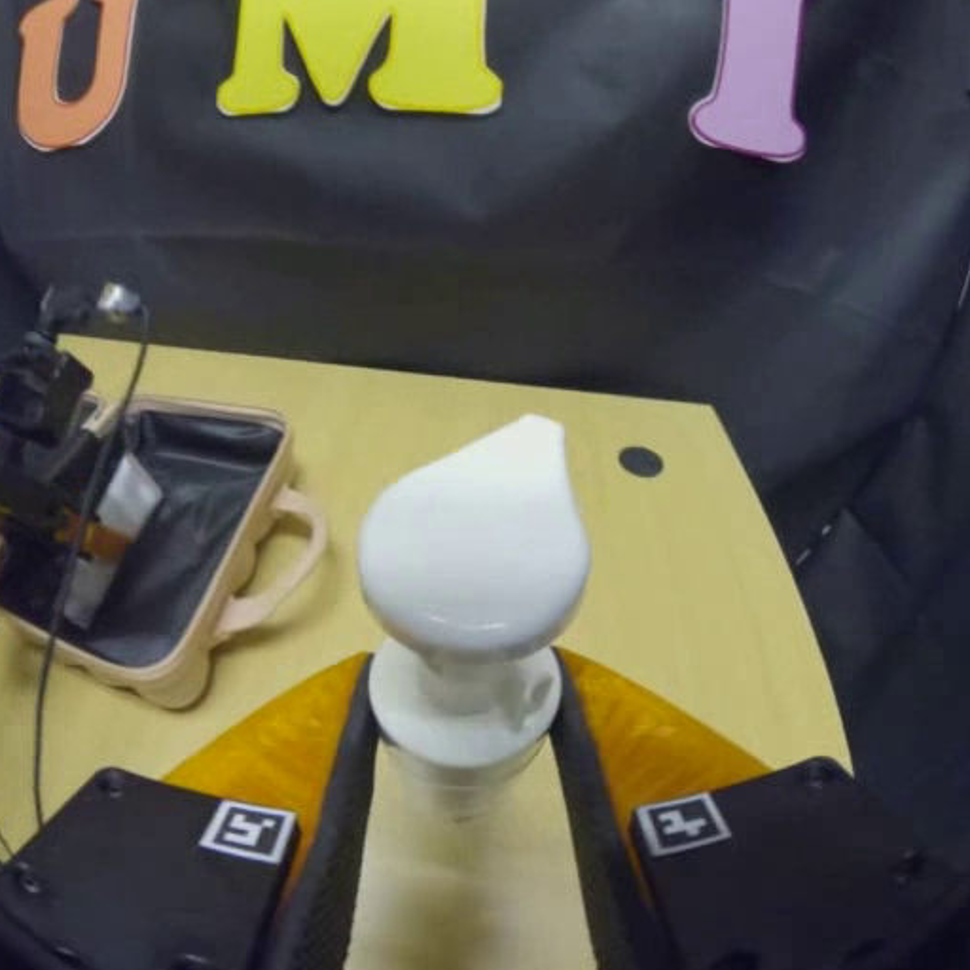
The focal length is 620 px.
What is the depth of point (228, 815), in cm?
6.5
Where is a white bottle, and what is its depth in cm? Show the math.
Pixel: (470, 535)
Edge pixels: (384, 627), (575, 609)
Apparent size = sqrt((575 - 384)^2 + (627 - 609)^2) = 192 px
Physical size: about 2.6 cm
Distance = focal length * physical size / apparent size = 620 * 2.6 / 192 = 8.4 cm
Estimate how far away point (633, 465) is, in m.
0.66
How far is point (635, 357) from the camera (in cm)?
77.9
